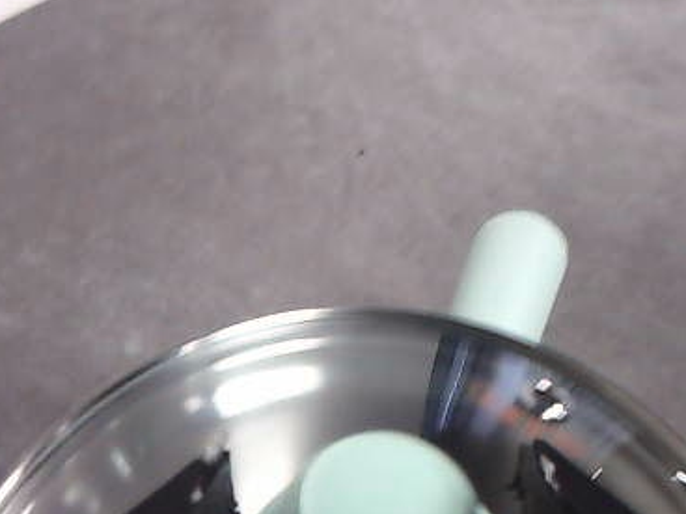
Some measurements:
camera depth of point (15, 21) (millimetres):
608
point (504, 390) ↔ point (204, 4) distance (millimetres):
506
closer to viewer point (323, 405) vs point (60, 97):
point (323, 405)
depth to point (248, 131) (millimetres):
519
nearest pick (point (358, 196), point (204, 4)):
point (358, 196)
